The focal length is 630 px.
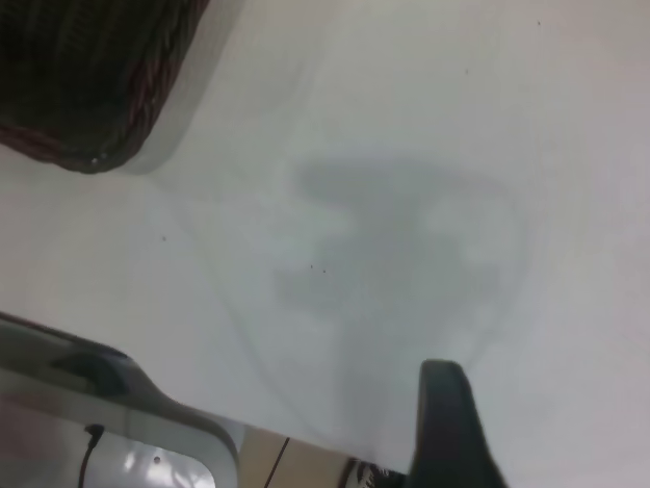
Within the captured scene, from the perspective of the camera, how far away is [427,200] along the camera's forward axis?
0.464m

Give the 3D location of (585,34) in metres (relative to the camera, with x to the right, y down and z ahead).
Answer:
(0.187, -0.151, 0.462)

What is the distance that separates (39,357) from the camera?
87.5cm

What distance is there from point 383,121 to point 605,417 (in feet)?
0.929

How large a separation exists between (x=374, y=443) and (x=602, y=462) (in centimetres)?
17.8

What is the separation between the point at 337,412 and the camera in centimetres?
47.2

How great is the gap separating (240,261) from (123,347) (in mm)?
104

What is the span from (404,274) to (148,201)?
192mm

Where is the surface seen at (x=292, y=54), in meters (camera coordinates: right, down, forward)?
(-0.023, -0.133, 0.448)

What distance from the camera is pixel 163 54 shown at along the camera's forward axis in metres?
0.347

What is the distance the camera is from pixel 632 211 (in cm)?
47.7

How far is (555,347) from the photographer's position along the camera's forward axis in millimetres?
481

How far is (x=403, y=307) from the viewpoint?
18.47 inches

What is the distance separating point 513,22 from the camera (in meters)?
0.457

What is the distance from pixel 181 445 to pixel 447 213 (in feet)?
1.656

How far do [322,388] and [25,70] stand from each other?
0.299 meters

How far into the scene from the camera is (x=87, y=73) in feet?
1.385

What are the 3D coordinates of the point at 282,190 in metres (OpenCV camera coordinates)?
(-0.031, -0.038, 0.455)
